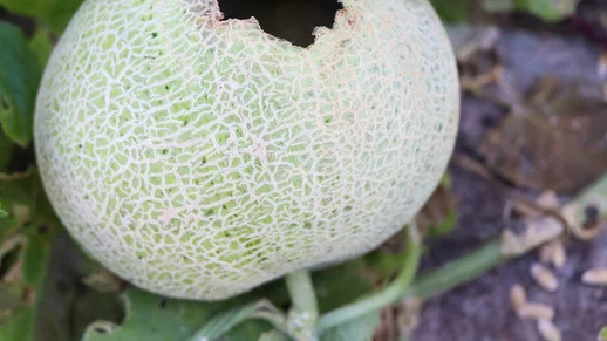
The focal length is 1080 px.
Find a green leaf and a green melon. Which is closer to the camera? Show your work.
Green leaf: pixel (7, 74), depth ≈ 41.6 cm
Green melon: pixel (245, 113), depth ≈ 34.9 cm
Depths: 34.9 < 41.6
Closer to the camera: green melon
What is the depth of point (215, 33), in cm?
35.1
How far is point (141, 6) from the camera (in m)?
0.368
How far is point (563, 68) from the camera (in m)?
0.538
